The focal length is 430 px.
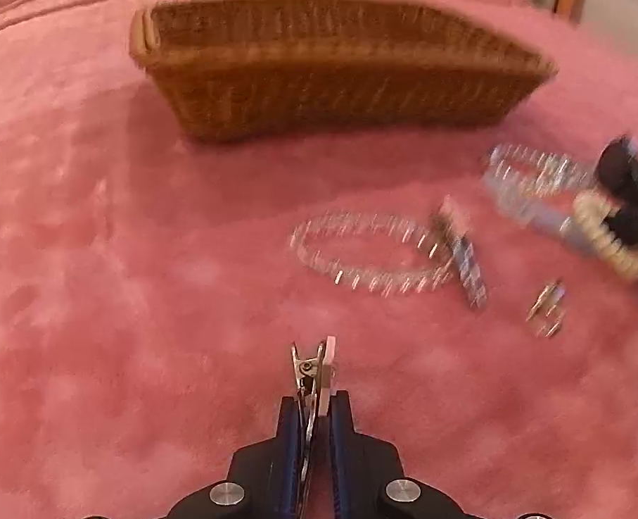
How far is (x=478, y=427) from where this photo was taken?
0.423 feet

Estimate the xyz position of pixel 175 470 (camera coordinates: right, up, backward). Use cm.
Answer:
(-4.2, -6.1, -11.1)

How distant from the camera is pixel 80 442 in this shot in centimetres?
11.3

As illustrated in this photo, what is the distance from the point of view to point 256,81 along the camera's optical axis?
0.204m

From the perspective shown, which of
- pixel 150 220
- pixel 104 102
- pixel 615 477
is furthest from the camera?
pixel 104 102

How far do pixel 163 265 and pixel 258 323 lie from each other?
0.050m

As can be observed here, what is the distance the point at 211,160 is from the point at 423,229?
0.390 feet

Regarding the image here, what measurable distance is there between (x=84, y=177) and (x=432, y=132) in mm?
218

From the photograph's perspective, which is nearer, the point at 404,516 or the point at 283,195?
the point at 404,516

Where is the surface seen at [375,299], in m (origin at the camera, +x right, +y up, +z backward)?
(0.022, -0.015, -0.166)

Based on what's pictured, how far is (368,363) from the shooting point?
145 millimetres

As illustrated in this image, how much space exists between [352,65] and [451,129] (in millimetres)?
105

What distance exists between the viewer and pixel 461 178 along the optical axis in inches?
9.29

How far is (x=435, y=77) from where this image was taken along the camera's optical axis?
0.778 ft

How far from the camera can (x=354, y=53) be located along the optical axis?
8.09 inches

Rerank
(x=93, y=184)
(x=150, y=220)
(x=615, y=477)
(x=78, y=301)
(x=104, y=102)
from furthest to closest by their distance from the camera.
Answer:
(x=104, y=102), (x=93, y=184), (x=150, y=220), (x=78, y=301), (x=615, y=477)

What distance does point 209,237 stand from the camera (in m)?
0.184

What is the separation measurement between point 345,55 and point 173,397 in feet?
0.577

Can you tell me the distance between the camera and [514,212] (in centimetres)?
21.7

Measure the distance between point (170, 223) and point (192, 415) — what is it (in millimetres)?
96

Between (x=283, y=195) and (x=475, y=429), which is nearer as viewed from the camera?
(x=475, y=429)

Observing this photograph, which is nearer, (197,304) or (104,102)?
(197,304)

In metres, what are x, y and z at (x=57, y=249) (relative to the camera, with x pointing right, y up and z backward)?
(-0.120, 0.007, -0.173)
